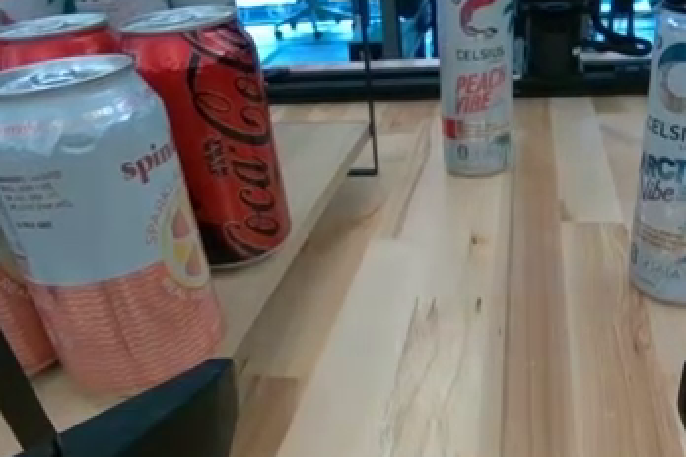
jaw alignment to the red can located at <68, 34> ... left: 16.1 centimetres and up: 6.2 centimetres
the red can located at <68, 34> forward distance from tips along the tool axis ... 20.9 centimetres
